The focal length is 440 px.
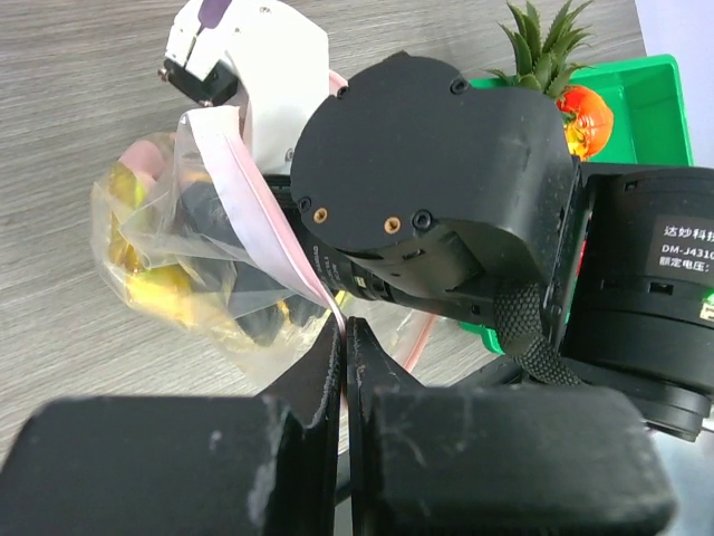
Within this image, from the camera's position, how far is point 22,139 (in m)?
0.29

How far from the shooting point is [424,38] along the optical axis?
0.44 meters

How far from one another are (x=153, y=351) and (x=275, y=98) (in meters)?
0.25

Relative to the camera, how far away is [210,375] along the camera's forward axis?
13.72 inches

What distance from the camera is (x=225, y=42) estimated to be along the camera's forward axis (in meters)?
0.15

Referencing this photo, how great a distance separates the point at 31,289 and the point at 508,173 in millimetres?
328

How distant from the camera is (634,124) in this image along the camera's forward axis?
57.1 centimetres

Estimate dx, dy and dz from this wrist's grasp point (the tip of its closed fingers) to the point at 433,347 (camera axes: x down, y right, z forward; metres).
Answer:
(0.060, 0.079, 0.293)

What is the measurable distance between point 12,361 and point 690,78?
82.2cm

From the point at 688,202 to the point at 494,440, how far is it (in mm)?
138

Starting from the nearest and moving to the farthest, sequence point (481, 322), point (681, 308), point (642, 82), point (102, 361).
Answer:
point (681, 308) < point (481, 322) < point (102, 361) < point (642, 82)

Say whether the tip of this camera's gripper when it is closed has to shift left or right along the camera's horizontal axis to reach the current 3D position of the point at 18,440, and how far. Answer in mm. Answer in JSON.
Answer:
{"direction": "left", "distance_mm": 22}

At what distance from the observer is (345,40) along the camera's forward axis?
40.0cm

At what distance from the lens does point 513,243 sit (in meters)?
0.10

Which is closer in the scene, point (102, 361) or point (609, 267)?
point (609, 267)

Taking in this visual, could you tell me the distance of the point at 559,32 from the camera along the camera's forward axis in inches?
13.72

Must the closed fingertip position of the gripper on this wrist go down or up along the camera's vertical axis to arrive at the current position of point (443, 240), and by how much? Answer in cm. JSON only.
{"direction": "up", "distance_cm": 2.6}

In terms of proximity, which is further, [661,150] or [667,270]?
[661,150]

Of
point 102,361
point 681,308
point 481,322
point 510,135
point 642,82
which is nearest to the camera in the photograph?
point 510,135

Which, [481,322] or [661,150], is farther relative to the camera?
[661,150]

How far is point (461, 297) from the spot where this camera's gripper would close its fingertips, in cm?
4.0

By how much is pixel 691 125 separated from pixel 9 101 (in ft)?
2.58

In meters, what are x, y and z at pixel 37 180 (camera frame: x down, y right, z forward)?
(-0.062, -0.221, 0.298)

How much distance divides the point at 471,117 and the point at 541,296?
0.200ft

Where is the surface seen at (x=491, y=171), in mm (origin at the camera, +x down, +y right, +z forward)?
(-22, 29, 96)

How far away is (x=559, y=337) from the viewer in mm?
146

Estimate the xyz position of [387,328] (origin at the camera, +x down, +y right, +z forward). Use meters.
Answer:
(0.055, 0.028, 0.414)
